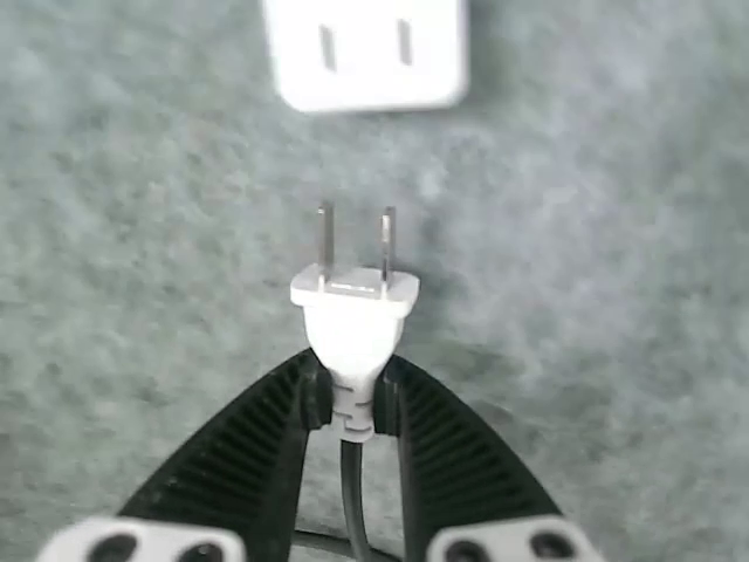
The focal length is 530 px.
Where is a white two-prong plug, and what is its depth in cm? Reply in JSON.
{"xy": [357, 307], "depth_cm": 10.9}
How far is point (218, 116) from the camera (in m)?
0.111
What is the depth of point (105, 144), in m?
0.115
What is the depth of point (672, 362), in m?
0.133
